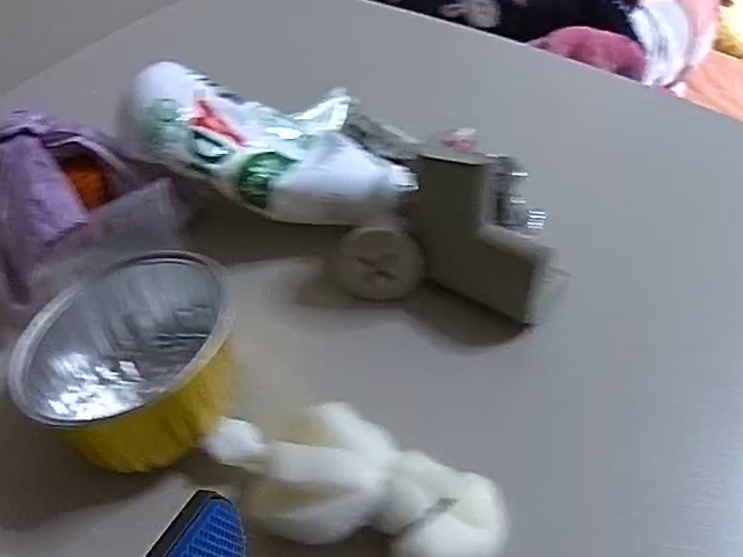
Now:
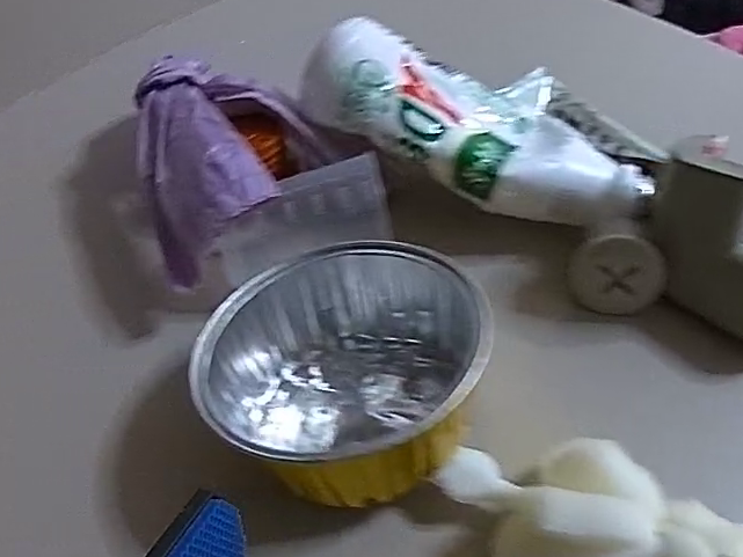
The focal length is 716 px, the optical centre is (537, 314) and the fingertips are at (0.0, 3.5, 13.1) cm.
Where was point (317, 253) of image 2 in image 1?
[113, 266]
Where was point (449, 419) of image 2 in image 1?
[198, 394]
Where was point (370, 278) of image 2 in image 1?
[158, 284]
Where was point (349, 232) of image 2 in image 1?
[143, 247]
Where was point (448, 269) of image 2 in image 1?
[209, 269]
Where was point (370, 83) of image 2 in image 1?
[166, 119]
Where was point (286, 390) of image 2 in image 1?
[103, 384]
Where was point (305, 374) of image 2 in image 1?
[118, 370]
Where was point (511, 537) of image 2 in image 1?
[265, 491]
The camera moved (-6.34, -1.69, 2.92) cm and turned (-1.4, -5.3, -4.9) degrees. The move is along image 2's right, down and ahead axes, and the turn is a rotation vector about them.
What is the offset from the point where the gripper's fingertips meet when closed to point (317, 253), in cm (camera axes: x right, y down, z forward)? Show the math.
Same point in image 1: (113, 266)
Lens distortion: too large to triangulate
Estimated depth ≈ 21.5 cm
Right of the camera ≈ -6.9 cm
Down from the camera ≈ -1.9 cm
From the fingertips = (right, down, depth) - fingertips = (-6.9, -1.9, 21.5) - (0.0, 3.5, 13.1) = (-6.9, -5.4, 8.4) cm
Is that point where the fingertips would close? no
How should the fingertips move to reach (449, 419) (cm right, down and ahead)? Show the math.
Same point in image 1: (198, 394)
Lens distortion: too large to triangulate
Estimated depth ≈ 17.6 cm
Right of the camera = (x - centre x) * depth / focal length = (449 - 537) * 17.6 / 716 = -2.2 cm
Down from the camera = (y - centre y) * depth / focal length = (419 - 314) * 17.6 / 716 = 2.6 cm
From the fingertips = (right, down, depth) - fingertips = (-2.2, 2.6, 17.6) - (0.0, 3.5, 13.1) = (-2.2, -0.9, 4.5) cm
Is that point where the fingertips would close? no
